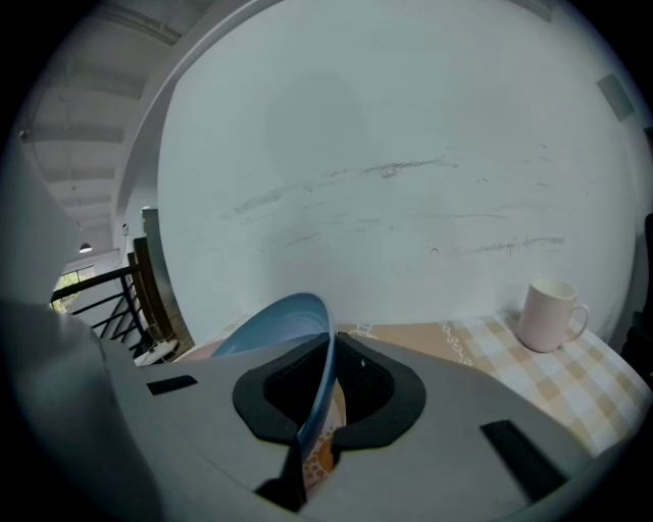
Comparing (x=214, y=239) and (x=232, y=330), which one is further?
(x=214, y=239)

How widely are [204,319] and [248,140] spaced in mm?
659

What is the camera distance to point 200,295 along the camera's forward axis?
0.47 meters

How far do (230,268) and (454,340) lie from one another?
532 millimetres

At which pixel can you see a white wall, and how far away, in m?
(407, 153), 0.216 m

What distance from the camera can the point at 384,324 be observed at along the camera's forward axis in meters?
0.28

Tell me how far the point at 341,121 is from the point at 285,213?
0.693ft

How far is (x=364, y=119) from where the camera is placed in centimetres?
22.1

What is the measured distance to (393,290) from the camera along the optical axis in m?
0.27

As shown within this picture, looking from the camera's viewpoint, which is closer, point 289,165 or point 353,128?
point 353,128

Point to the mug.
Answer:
(551, 315)

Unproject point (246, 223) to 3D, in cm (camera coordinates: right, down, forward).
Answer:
(-20.7, -8.5, 33.7)

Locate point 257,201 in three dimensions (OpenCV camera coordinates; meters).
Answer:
(-0.169, -0.130, 0.316)

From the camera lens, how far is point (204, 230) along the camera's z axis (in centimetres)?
39.3

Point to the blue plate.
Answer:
(292, 317)

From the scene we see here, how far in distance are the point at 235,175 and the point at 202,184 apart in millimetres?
163

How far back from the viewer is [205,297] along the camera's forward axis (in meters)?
0.46

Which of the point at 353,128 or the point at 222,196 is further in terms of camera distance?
the point at 222,196

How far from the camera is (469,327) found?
20.8cm

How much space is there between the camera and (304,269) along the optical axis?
1.031 ft
